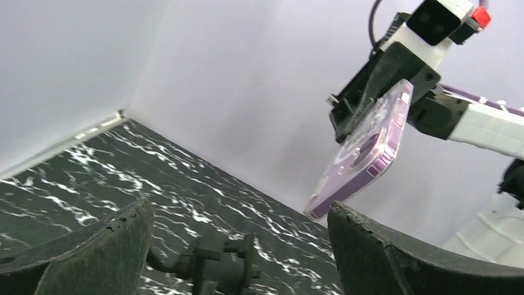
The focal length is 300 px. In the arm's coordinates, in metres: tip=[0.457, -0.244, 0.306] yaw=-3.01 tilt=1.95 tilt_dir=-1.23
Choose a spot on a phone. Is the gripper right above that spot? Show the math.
Phone: at (362, 161)
Going straight down, the gripper lands: below the image
Error right in the image ~ 0.058 m
Error up in the image ~ 0.031 m
Image right, in the arm's axes = (cos(yaw), sin(yaw)) = (cos(-3.01), sin(-3.01)) = (-0.991, -0.131)
Image up, in the arm's axes = (-sin(yaw), cos(yaw)) = (0.131, -0.991)
Move = error right * image right + error up * image up = 0.058 * (-0.991, -0.131) + 0.031 * (0.131, -0.991) = (-0.053, -0.038) m
New position = tip + move = (0.457, -0.244) + (-0.053, -0.038) = (0.404, -0.282) m
Length of the move = sqrt((-0.053)**2 + (-0.038)**2) = 0.065 m
Lined up (within 0.02 m)? 0.065 >= 0.02, so no
